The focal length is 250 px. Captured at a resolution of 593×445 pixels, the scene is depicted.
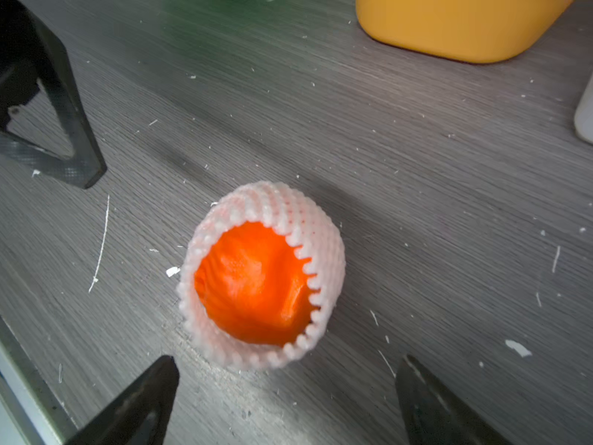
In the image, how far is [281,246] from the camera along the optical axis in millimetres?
109

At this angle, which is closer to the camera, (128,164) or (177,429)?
(177,429)

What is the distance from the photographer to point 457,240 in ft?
0.542

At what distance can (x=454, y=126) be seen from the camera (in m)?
0.187

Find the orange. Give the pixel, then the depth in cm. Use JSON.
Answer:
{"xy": [251, 282], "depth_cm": 10.6}

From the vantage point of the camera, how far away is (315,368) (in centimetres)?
15.7

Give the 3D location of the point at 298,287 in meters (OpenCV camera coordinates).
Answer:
(0.001, 0.026, 0.109)

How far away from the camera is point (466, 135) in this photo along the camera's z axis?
184 millimetres

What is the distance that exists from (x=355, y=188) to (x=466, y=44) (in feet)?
0.416

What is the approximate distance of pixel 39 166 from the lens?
0.118 m

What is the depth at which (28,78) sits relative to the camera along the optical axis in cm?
12.1

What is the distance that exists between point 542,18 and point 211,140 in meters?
0.244

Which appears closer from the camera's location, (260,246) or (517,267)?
(260,246)

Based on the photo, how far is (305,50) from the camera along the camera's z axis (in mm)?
231

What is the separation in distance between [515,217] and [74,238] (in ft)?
1.120

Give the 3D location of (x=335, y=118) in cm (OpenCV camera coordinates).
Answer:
(3.2, -8.0, 20.6)

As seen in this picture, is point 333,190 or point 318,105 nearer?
point 333,190

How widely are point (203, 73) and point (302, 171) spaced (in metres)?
0.147
